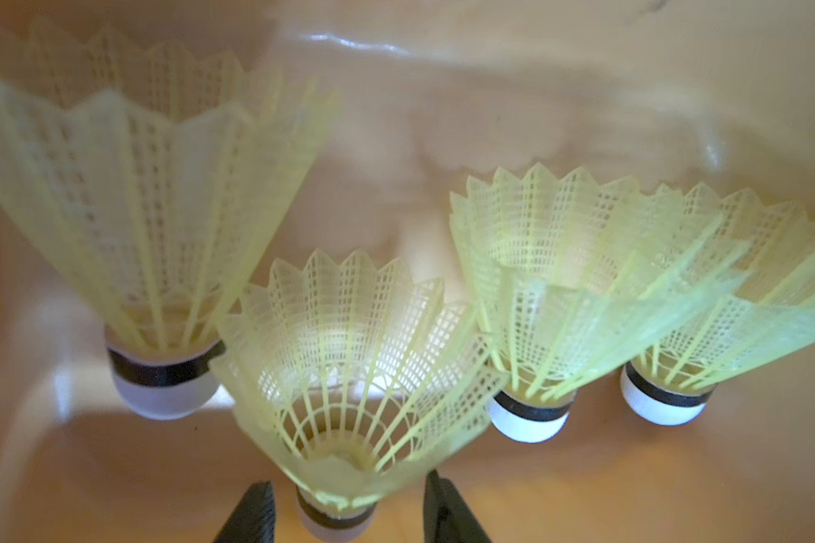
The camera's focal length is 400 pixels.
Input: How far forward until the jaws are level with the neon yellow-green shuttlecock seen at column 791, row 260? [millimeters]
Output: 49 mm
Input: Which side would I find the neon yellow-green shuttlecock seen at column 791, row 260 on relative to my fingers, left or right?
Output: right
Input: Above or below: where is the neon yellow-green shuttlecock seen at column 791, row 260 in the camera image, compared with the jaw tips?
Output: above
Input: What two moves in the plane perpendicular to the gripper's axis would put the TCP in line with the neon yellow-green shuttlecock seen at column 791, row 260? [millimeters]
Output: 136 mm right / 37 mm up
